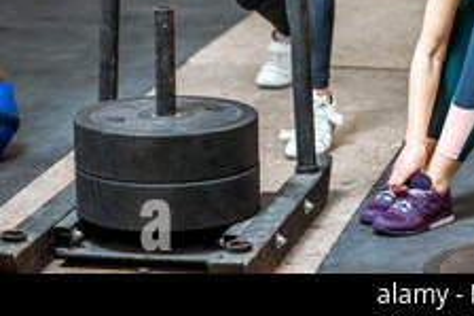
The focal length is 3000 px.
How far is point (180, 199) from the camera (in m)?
5.566
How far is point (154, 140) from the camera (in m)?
5.537
